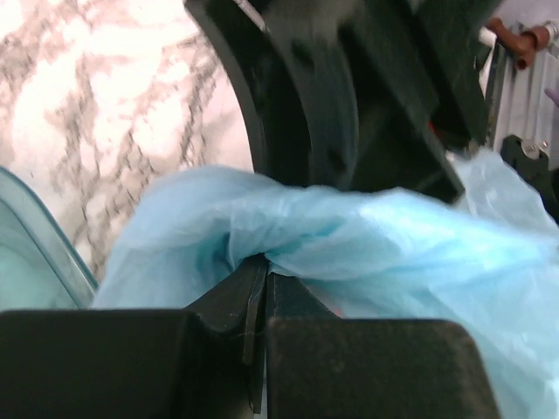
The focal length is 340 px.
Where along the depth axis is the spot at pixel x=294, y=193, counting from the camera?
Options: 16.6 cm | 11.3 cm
11.3 cm

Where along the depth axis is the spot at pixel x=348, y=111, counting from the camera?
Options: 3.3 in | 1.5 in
3.3 in

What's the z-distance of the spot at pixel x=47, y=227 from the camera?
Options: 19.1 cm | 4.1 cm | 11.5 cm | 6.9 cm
19.1 cm

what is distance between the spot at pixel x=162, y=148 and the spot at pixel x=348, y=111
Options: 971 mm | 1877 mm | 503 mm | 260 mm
260 mm

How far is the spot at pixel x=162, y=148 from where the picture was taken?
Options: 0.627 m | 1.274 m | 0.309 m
0.309 m

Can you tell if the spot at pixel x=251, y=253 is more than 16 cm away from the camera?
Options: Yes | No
No

